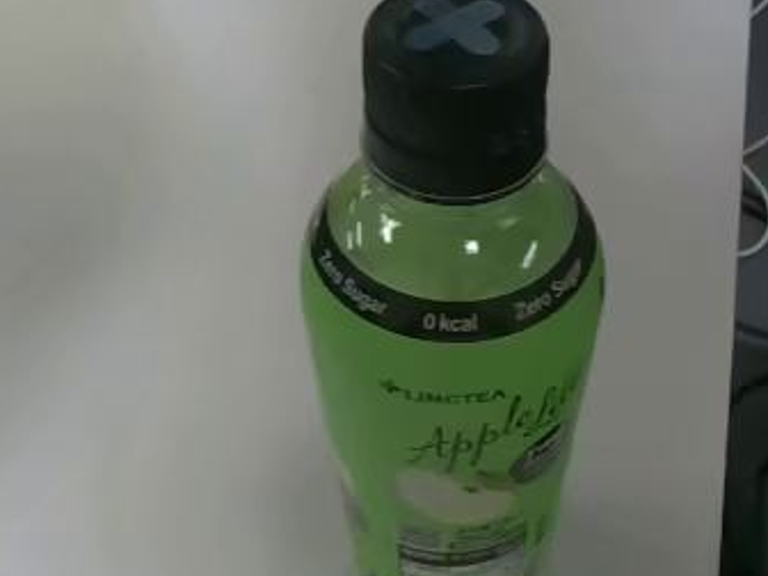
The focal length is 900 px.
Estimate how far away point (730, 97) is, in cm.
46.7
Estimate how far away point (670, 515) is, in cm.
33.2
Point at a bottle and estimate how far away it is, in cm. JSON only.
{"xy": [453, 307], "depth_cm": 16.0}
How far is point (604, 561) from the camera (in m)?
0.321
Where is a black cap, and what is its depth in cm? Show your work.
Position in the image: (446, 90)
Edges: (364, 90), (545, 90)
Size in pixels = 545 - 364 = 181 px
True size: about 2.9 cm
Distance = focal length * true size / size in pixels = 900 * 2.9 / 181 = 14.4 cm
